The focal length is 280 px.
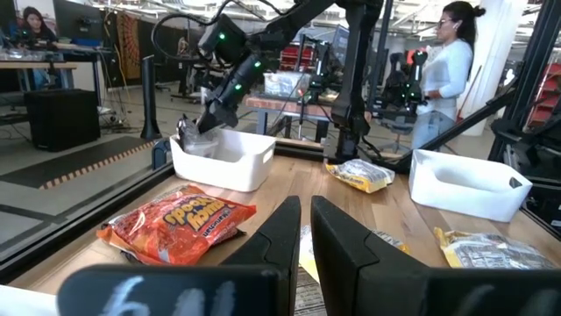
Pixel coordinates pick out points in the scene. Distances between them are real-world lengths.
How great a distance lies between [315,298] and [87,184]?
2671 mm

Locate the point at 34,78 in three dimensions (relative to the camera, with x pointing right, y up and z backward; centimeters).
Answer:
(-296.4, 98.3, -336.1)

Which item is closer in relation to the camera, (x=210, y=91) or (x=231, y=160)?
(x=210, y=91)

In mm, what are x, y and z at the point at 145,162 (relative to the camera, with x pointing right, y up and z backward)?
(-1427, -21, -2959)

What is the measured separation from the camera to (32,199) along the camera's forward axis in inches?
82.06

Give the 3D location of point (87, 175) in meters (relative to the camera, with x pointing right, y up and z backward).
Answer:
(-1.765, -0.129, -2.545)

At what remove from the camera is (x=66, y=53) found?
3.37 meters

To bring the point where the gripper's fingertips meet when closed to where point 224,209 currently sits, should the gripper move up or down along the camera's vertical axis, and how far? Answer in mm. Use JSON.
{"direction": "down", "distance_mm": 42}

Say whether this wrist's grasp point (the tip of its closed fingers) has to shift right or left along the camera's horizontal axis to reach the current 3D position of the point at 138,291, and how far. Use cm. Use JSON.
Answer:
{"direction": "left", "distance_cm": 2.8}

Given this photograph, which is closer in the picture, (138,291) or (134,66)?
(138,291)

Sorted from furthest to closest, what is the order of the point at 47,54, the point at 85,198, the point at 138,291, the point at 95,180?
the point at 47,54
the point at 95,180
the point at 85,198
the point at 138,291

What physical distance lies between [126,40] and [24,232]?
137.41 inches

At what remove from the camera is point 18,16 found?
3.12 metres

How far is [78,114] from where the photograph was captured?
3.15m

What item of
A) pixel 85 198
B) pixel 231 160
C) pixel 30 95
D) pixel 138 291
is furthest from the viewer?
pixel 30 95

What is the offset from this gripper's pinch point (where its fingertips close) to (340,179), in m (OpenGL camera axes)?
(0.125, -0.024, -0.552)

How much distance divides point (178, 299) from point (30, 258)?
41.1cm

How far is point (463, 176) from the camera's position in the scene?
0.65 metres

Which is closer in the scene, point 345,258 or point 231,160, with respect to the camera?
point 345,258

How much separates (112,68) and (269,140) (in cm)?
451.8

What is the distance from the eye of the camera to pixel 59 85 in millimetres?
3473

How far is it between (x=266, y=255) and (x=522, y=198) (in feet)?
2.11

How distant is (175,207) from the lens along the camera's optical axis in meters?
0.34

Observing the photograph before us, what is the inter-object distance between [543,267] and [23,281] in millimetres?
605

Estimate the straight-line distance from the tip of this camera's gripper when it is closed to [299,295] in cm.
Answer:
25.0

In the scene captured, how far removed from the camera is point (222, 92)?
1.828 ft

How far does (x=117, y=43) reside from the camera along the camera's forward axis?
414.5 centimetres
